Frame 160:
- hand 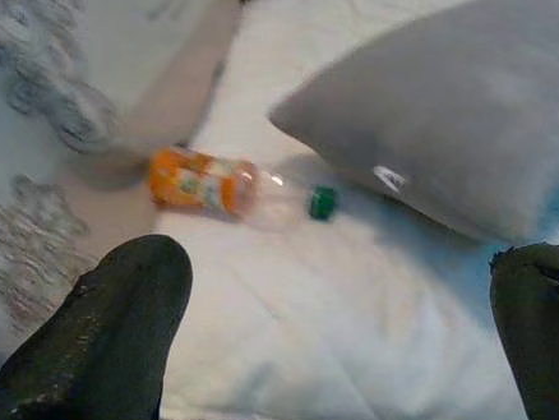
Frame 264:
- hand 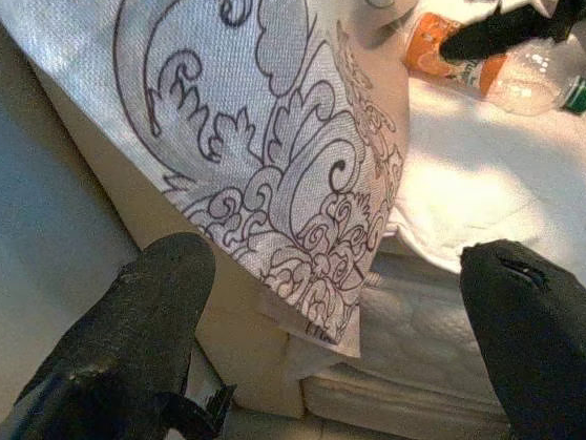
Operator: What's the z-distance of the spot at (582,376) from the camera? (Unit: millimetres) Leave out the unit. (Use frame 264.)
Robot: 61
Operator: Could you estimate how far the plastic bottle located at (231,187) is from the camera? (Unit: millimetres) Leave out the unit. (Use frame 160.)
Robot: 483
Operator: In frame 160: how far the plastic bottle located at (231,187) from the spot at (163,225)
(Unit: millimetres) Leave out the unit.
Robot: 77
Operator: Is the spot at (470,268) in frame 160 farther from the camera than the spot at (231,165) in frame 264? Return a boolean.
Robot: true
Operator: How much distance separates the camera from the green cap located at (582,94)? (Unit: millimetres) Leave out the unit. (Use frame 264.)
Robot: 403
